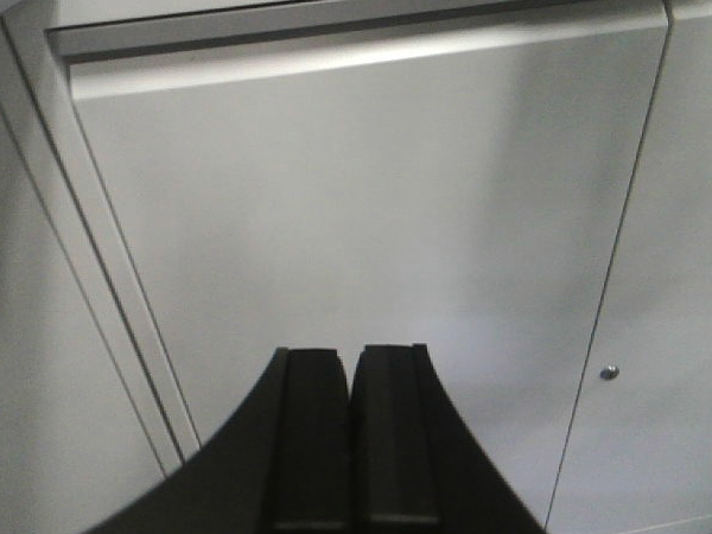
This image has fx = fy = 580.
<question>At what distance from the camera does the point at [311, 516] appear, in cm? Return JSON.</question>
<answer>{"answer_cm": 7.1}</answer>
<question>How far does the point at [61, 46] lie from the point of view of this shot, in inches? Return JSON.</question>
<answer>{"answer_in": 13.8}</answer>
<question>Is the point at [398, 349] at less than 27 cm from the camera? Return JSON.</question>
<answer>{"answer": true}</answer>
